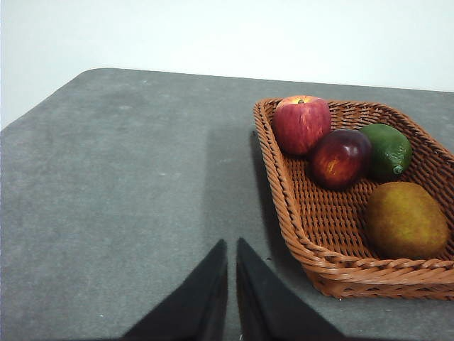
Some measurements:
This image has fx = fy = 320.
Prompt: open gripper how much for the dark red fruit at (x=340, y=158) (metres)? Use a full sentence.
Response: Measured across, the dark red fruit at (x=340, y=158) comes to 0.069 metres.

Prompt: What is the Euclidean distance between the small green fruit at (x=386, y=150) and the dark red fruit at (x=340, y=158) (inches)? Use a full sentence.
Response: In the real scene, the small green fruit at (x=386, y=150) and the dark red fruit at (x=340, y=158) are separated by 2.4 inches, point to point.

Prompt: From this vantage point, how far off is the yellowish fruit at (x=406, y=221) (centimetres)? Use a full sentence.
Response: Measured from the camera, the yellowish fruit at (x=406, y=221) is 24.9 centimetres away.

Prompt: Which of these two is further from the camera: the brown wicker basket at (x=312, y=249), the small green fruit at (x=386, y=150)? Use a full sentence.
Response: Comparing how far the brown wicker basket at (x=312, y=249) and the small green fruit at (x=386, y=150) are from the camera, the farther is the small green fruit.

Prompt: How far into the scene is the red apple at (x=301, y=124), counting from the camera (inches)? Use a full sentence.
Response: Relative to the camera, the red apple at (x=301, y=124) sits at a depth of 14.4 inches.

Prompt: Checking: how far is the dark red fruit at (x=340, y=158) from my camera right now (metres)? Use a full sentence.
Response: Along the camera's viewing axis, the dark red fruit at (x=340, y=158) is 0.321 metres out.

